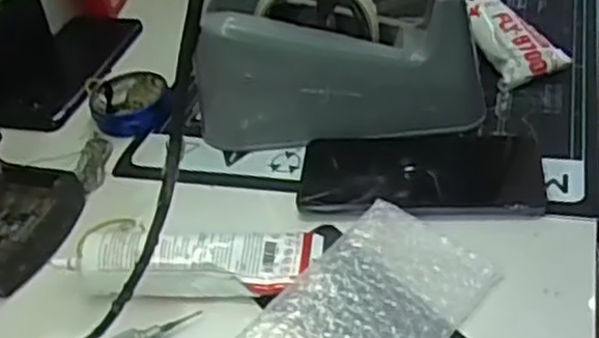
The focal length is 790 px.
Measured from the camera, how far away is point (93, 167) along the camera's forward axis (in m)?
0.593

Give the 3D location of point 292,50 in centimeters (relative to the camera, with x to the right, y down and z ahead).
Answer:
(-0.4, -8.1, 53.6)

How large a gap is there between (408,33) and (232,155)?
0.505 ft

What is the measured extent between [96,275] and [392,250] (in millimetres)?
172

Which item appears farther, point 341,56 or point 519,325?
point 341,56

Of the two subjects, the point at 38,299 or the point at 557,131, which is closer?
the point at 38,299

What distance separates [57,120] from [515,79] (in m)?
0.359

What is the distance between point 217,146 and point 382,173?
0.427 feet

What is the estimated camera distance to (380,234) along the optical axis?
1.524 ft

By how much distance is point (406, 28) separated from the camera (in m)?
0.564

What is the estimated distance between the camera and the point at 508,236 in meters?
0.481

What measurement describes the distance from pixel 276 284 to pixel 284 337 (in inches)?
1.87

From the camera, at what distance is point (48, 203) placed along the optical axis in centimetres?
51.9

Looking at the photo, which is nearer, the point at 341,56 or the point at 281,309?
the point at 281,309

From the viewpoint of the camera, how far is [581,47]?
623 millimetres

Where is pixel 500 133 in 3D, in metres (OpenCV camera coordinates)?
(0.144, -0.026, 0.556)

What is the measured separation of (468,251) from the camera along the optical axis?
1.514ft

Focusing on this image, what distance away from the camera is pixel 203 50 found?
0.551m

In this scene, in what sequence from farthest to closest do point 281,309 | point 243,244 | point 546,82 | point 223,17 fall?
1. point 546,82
2. point 223,17
3. point 243,244
4. point 281,309

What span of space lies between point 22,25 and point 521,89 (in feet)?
1.400

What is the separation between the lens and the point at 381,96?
0.570 meters

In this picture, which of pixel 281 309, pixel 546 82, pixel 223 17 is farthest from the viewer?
pixel 546 82

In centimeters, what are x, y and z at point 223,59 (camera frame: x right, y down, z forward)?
(-5.3, -7.6, 55.5)
